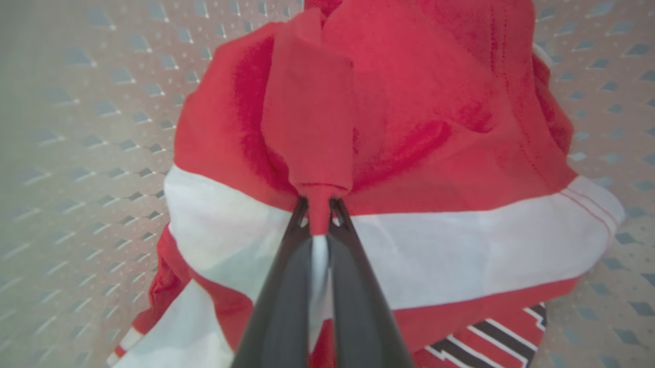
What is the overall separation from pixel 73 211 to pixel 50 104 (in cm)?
4.7

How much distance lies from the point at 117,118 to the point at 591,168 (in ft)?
0.709

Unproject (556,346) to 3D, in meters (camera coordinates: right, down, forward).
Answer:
(0.100, 0.075, 0.104)

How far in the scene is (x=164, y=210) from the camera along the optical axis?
0.485 ft

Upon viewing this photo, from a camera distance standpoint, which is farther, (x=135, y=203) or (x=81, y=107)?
(x=135, y=203)

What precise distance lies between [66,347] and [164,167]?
92 mm

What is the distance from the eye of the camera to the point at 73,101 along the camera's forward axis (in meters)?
0.080

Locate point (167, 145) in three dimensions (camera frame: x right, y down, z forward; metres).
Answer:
(-0.085, -0.017, 0.130)

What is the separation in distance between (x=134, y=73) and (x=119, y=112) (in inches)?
0.67

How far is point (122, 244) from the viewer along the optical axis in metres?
0.127

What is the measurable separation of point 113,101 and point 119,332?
0.121 meters

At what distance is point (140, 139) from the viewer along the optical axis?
11.3 centimetres

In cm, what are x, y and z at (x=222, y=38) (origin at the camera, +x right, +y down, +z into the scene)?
(-5.4, -7.1, 12.6)

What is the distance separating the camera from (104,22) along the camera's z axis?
0.251 ft

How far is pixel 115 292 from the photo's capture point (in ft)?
0.417

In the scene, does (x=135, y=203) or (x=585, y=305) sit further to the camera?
(x=135, y=203)

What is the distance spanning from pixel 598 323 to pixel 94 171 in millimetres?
213

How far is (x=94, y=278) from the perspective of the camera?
0.377ft

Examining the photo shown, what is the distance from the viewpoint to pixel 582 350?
0.094 m

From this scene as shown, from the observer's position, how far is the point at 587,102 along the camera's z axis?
0.118 meters

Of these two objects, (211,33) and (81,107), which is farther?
(211,33)
